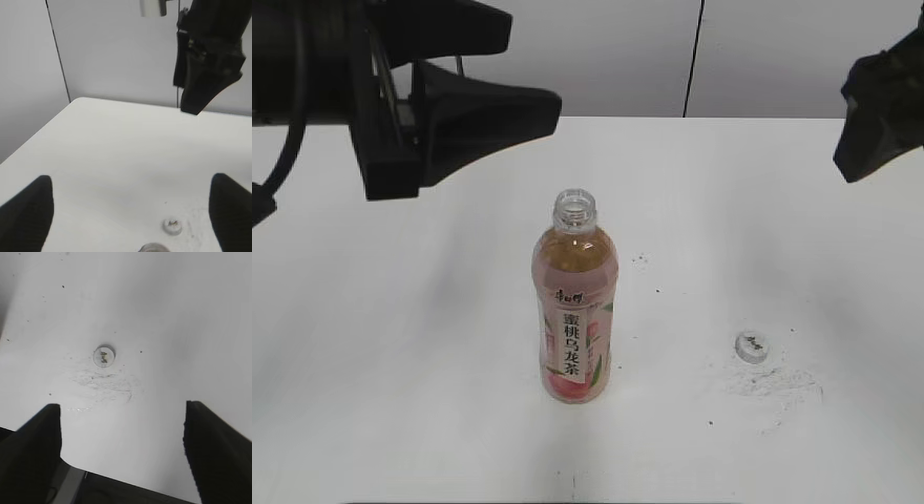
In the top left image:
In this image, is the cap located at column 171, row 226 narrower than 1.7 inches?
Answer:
Yes.
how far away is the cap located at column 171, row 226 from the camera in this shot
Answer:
About 17.3 inches.
